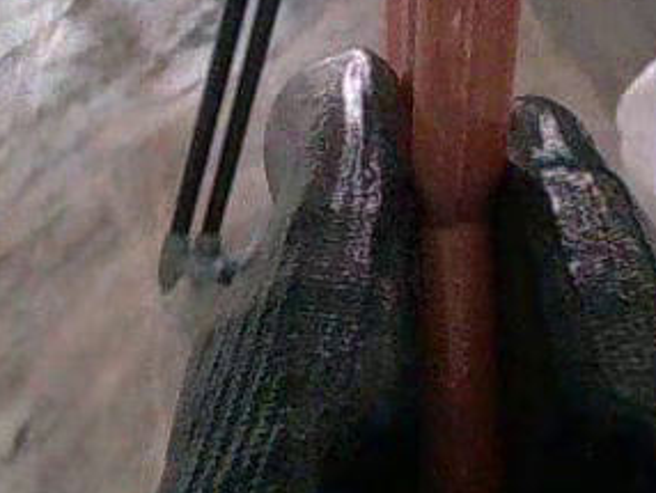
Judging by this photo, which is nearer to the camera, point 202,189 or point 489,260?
point 489,260

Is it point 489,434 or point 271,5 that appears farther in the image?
point 271,5

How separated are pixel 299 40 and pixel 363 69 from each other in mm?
982

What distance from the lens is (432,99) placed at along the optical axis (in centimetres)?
7.3

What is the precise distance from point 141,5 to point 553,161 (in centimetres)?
100.8

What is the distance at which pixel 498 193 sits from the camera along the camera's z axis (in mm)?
75

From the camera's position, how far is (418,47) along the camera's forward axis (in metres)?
0.07

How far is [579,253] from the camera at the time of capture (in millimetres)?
66

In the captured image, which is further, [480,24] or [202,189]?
[202,189]

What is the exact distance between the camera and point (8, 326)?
2.738 ft

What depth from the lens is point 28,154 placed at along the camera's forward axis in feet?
3.00

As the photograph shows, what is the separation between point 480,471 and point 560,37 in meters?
1.10

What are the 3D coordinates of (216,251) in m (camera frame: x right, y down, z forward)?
(-0.098, 0.002, 0.835)

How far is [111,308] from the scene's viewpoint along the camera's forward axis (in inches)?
33.68

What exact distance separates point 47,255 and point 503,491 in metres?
0.85

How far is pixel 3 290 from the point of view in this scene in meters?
0.85

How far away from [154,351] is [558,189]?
0.80 m

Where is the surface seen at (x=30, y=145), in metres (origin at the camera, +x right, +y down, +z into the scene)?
(-0.291, -0.100, 0.919)

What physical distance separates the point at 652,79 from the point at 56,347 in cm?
60.1

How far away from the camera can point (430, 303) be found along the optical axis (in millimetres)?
71

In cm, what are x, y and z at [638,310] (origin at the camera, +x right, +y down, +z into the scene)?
(2.1, 0.4, 6.2)
